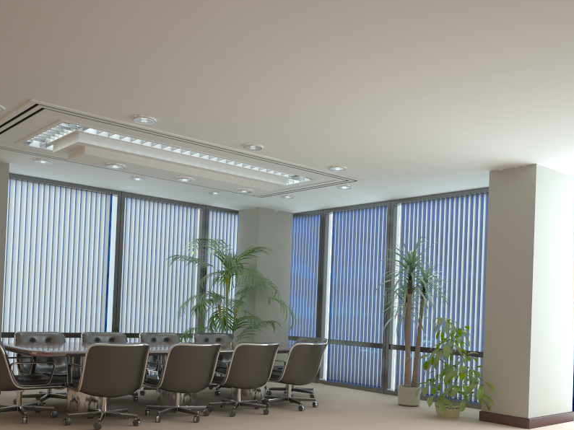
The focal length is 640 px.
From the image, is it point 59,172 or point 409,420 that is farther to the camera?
point 59,172

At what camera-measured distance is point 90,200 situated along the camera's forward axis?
10.1 meters

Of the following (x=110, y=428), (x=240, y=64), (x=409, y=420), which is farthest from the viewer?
(x=409, y=420)

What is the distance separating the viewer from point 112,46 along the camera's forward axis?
464cm

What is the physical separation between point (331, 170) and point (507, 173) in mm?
2134

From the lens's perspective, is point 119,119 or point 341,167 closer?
point 119,119

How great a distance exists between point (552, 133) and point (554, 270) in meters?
2.07

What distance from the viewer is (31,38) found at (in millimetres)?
4568

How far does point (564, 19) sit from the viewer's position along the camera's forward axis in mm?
3992

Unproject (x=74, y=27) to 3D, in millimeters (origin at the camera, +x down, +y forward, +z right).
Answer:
(-1217, 4358, -1393)

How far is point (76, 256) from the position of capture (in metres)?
9.80

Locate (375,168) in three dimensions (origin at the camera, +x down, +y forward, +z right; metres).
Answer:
(-0.56, 8.02, 1.09)

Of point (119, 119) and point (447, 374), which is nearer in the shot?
point (119, 119)

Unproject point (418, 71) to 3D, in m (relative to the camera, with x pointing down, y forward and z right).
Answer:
(-1.04, 4.89, 0.97)

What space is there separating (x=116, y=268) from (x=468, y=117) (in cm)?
626

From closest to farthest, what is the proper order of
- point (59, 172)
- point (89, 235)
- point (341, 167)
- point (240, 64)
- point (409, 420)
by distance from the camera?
point (240, 64), point (409, 420), point (341, 167), point (59, 172), point (89, 235)

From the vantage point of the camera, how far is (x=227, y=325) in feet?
33.9

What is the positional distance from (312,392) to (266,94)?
4.82m

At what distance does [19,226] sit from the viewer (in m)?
9.28

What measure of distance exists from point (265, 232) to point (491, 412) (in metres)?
5.25

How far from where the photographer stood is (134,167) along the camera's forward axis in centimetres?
760

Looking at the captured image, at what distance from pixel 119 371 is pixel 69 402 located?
1.17 m

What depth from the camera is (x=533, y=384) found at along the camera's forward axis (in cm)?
716
